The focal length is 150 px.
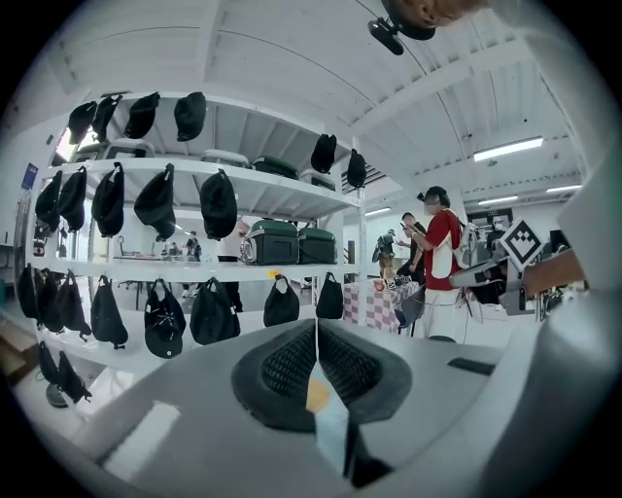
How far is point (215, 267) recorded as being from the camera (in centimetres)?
49.2

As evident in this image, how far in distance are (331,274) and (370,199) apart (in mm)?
4044

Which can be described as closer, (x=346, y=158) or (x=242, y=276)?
(x=242, y=276)

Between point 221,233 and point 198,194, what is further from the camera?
point 198,194

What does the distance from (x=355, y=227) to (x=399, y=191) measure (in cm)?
191.3

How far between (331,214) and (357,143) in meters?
0.621

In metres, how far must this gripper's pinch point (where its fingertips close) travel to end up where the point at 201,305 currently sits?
0.515

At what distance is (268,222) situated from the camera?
2.578 feet

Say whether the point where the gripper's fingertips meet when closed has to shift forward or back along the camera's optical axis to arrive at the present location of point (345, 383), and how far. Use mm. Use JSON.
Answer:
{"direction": "back", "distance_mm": 42}

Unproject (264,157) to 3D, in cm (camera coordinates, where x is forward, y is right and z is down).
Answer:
(77.0, -28.7, -54.0)

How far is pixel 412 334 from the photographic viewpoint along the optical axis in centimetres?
133.4

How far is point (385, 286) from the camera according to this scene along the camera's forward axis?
1274 millimetres

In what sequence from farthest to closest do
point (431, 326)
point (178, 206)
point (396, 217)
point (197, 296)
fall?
point (396, 217) > point (431, 326) > point (178, 206) > point (197, 296)

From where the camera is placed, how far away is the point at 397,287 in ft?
4.232

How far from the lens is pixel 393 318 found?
993mm

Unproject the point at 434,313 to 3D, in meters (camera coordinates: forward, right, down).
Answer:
(0.964, 1.019, 0.553)

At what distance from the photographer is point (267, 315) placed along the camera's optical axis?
53.1cm

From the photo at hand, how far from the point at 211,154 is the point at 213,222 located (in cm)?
51.4

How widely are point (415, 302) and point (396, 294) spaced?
0.673 ft

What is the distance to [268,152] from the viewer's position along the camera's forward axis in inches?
39.06

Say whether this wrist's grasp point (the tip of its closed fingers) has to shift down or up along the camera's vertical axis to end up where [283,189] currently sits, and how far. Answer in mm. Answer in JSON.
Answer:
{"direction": "up", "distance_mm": 347}

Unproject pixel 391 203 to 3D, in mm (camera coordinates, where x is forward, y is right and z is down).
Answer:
(4345, 2526, -1433)

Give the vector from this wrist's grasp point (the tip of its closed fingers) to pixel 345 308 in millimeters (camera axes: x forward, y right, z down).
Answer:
(1360, 333, 592)

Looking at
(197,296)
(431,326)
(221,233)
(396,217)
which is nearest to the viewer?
(197,296)

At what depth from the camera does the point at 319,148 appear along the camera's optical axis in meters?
0.740

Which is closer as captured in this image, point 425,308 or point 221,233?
point 221,233

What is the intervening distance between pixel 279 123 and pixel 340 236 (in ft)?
2.996
